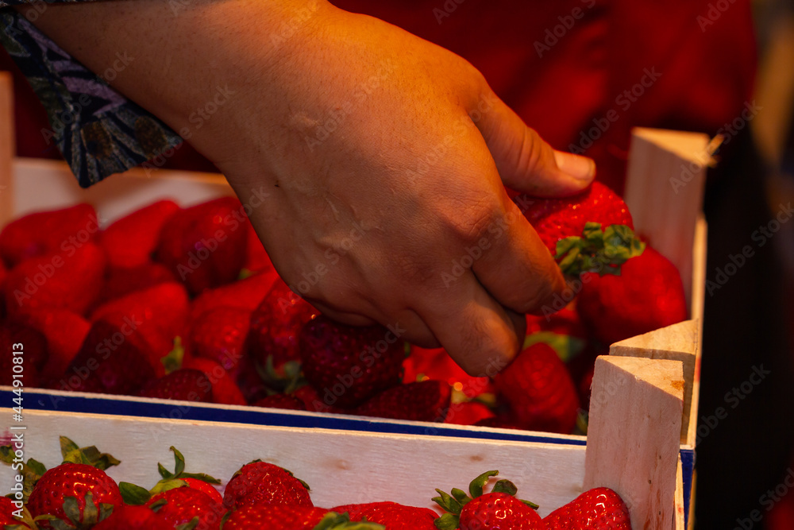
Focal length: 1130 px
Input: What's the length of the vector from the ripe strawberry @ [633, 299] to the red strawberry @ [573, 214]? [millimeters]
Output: roughly 48 millimeters
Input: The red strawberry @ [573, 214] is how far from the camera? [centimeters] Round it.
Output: Roughly 37 centimeters.
